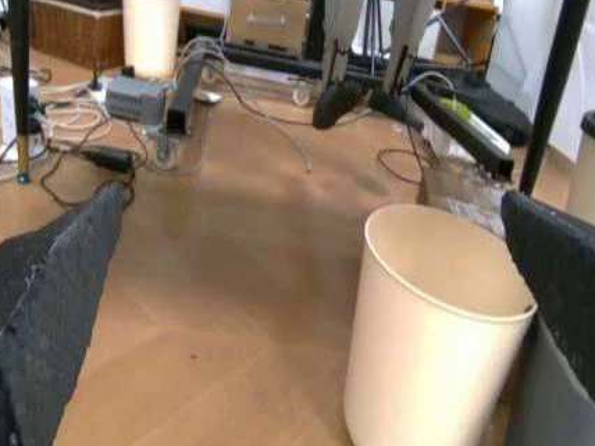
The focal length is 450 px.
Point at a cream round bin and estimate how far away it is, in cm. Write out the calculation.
Location: (445, 310)
Edge pixels: (352, 341), (512, 360)
Size in pixels = √((512 - 352)² + (360 - 341)²) = 161 px
Actual size ≈ 19.3 cm
Depth = focal length · actual size / size in pixels = 450 · 19.3 / 161 = 53.9 cm
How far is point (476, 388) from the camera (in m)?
0.53
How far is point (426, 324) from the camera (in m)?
0.51
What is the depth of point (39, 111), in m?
1.15
